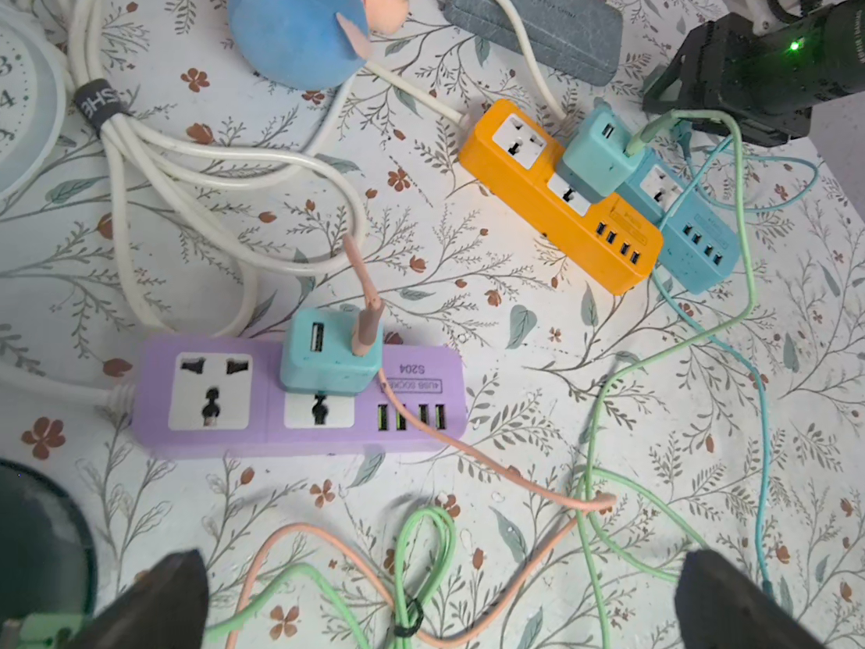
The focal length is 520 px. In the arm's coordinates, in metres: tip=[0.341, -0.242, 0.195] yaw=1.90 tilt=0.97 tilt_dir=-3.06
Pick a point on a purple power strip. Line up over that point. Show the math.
Purple power strip: pixel (214, 405)
Going straight down, the gripper lands at: (325, 565)
Gap right in the image ≈ -0.060 m
Gap up in the image ≈ 0.061 m
Image right, in the arm's axes = (cos(yaw), sin(yaw)) = (cos(1.90), sin(1.90)) = (-0.323, 0.946)
Image up, in the arm's axes = (-sin(yaw), cos(yaw)) = (-0.946, -0.323)
Move = gap right · image right + gap up · image up = -0.060 · (-0.323, 0.946) + 0.061 · (-0.946, -0.323) = (-0.038, -0.076) m
New position = tip + move = (0.341, -0.242) + (-0.038, -0.076) = (0.303, -0.318) m
Length of the move = √((-0.038)² + (-0.076)²) = 0.085 m
Lined up to begin with (within 0.02 m)? 0.085 ≥ 0.02, so no
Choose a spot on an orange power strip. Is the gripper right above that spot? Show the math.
Orange power strip: pixel (604, 236)
Going straight down, the gripper lands at: (325, 565)
Gap right in the image ≈ 0.167 m
Gap up in the image ≈ 0.191 m
Image right, in the arm's axes = (cos(yaw), sin(yaw)) = (cos(1.90), sin(1.90)) = (-0.323, 0.946)
Image up, in the arm's axes = (-sin(yaw), cos(yaw)) = (-0.946, -0.323)
Move = gap right · image right + gap up · image up = 0.167 · (-0.323, 0.946) + 0.191 · (-0.946, -0.323) = (-0.235, 0.096) m
New position = tip + move = (0.341, -0.242) + (-0.235, 0.096) = (0.106, -0.146) m
Length of the move = √((-0.235)² + 0.096²) = 0.254 m
Lined up (within 0.02 m)? 0.254 ≥ 0.02, so no
